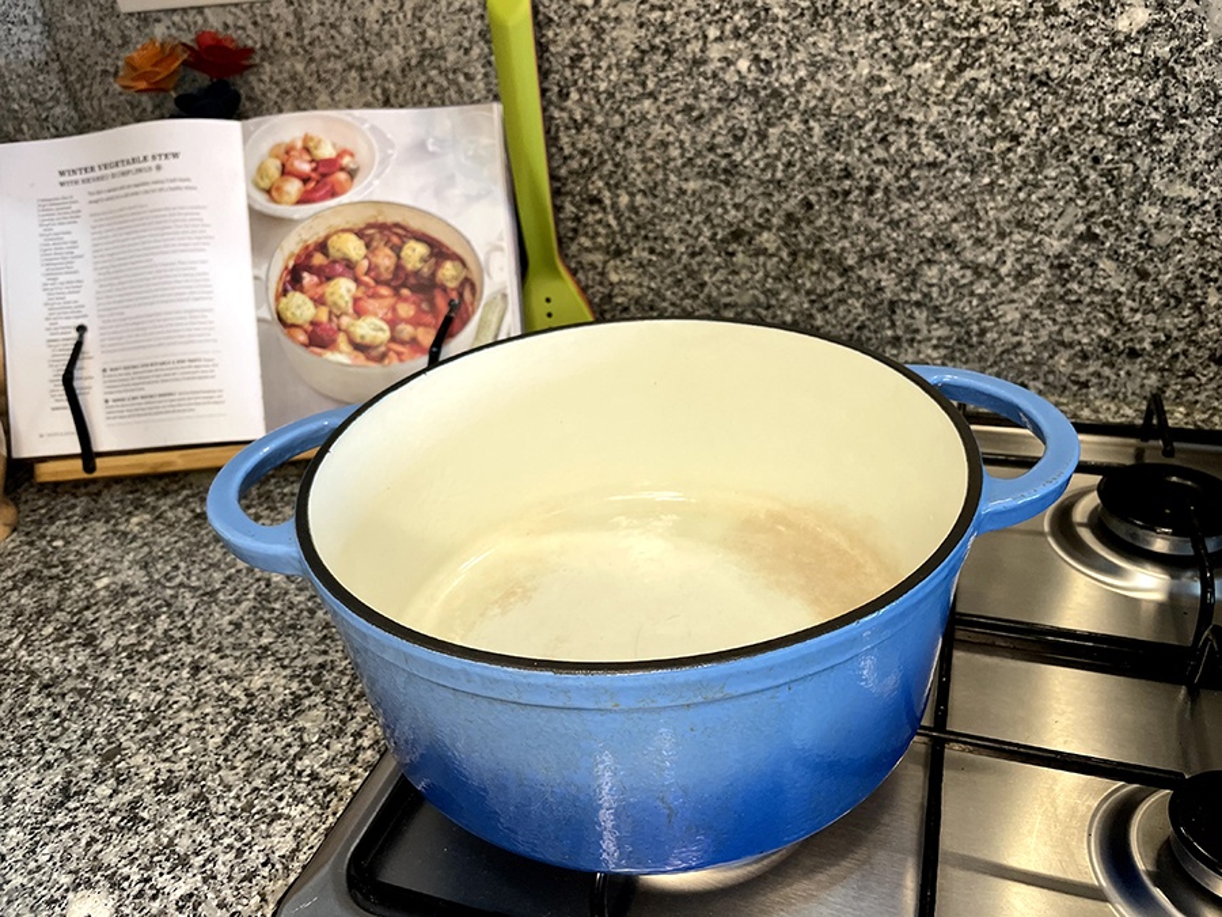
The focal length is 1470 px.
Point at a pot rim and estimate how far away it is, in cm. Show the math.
Pixel: (657, 664)
Opposite edges: (310, 567), (978, 496)
Apparent size = √((978 - 310)² + (567 - 496)²) = 672 px
Real size ≈ 24.3 cm
Distance = focal length × real size / apparent size = 1470 × 24.3 / 672 = 53.2 cm
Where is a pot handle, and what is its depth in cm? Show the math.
Pixel: (1031, 417)
Opposite edges: (970, 370), (1050, 506)
Apparent size = √((1050 - 970)² + (506 - 370)²) = 158 px
Real size ≈ 6.4 cm
Distance = focal length × real size / apparent size = 1470 × 6.4 / 158 = 59.5 cm
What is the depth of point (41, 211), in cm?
85.8
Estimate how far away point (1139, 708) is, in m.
0.646
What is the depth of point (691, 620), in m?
0.694
